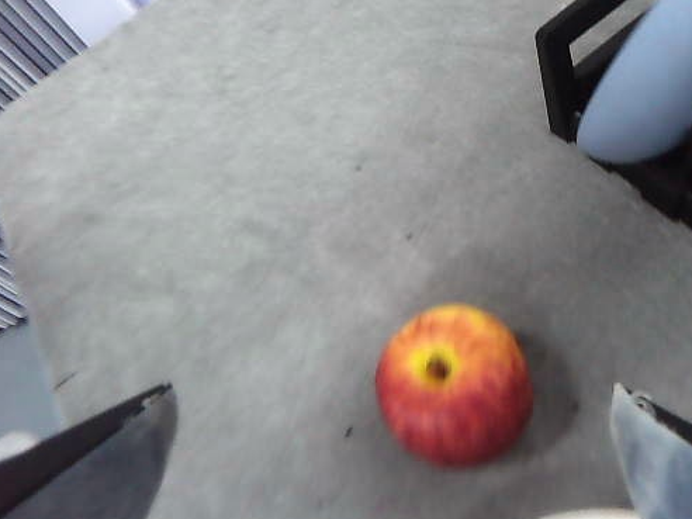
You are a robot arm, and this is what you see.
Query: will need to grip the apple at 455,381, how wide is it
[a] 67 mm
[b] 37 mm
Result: [a]
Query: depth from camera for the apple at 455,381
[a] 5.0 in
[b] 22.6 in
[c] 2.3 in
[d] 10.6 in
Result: [d]
